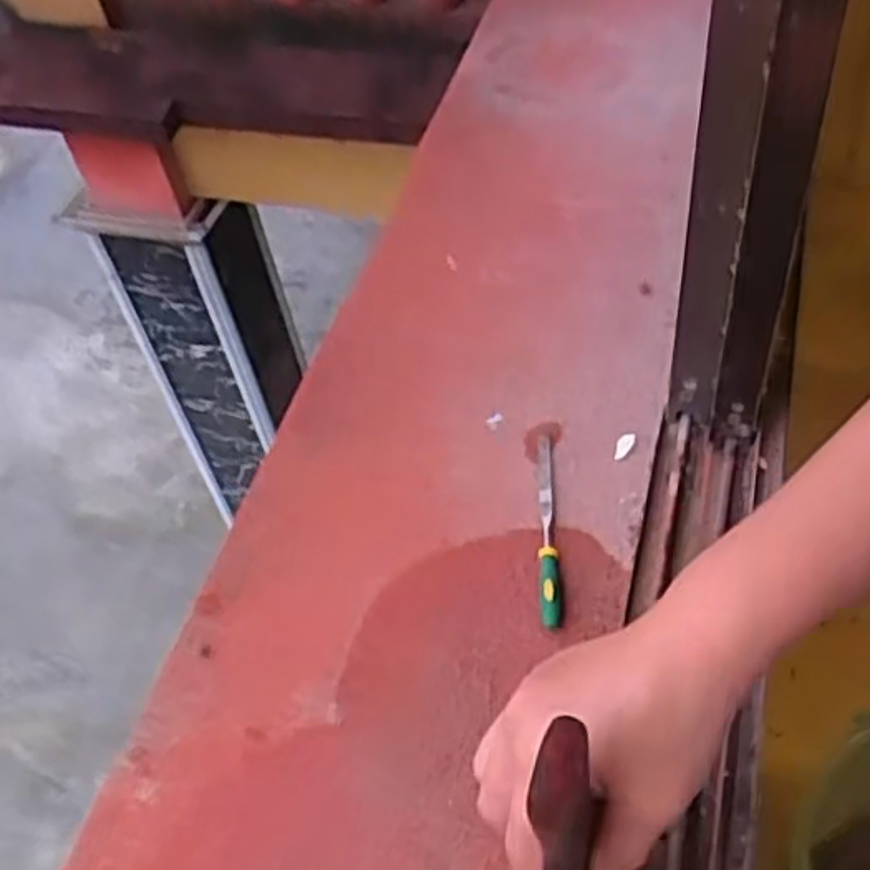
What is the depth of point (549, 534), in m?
0.59
